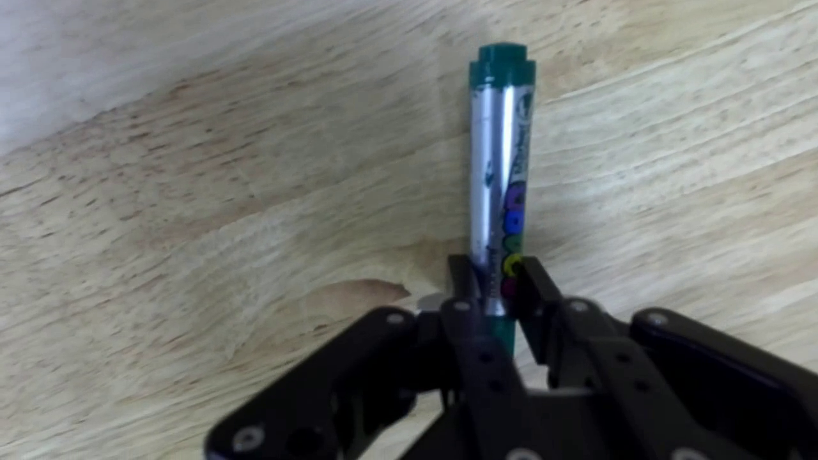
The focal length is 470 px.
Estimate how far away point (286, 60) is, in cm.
15.9
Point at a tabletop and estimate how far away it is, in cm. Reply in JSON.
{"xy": [192, 223], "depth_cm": 17.2}
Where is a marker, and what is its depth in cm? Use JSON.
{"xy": [501, 159], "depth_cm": 14.5}
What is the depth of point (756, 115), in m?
0.17
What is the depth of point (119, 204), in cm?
17.0
